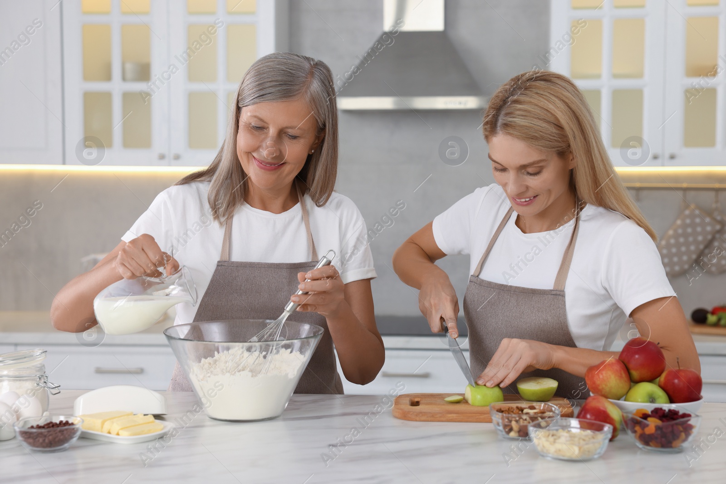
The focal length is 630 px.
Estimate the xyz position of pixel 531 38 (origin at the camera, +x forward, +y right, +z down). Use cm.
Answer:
(303, 81, -98)

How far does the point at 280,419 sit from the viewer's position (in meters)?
1.17

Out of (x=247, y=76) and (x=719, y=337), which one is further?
(x=719, y=337)

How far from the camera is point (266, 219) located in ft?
5.08

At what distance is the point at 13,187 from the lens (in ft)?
10.5

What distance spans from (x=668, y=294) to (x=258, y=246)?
92 centimetres

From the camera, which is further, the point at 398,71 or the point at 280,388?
the point at 398,71

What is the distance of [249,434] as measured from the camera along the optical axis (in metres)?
1.08

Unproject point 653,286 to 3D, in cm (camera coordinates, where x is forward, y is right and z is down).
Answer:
(126, 58, 9)

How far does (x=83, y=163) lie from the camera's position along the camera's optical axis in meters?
2.80

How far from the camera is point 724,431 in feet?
3.66

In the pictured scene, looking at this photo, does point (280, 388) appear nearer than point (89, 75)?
Yes

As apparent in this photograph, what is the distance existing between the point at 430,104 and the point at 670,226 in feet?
4.28

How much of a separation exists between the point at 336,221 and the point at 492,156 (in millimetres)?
428

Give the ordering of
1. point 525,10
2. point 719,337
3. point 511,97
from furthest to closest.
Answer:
1. point 525,10
2. point 719,337
3. point 511,97

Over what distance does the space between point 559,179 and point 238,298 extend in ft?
2.55

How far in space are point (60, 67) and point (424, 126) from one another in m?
1.69

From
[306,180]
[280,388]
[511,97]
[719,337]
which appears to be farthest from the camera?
[719,337]

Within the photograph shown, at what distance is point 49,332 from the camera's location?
2621 mm

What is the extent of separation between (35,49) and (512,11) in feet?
7.22

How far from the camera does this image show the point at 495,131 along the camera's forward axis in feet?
4.46

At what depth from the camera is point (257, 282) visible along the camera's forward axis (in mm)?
1482

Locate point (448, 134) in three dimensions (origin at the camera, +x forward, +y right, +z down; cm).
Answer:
(310, 42, -53)
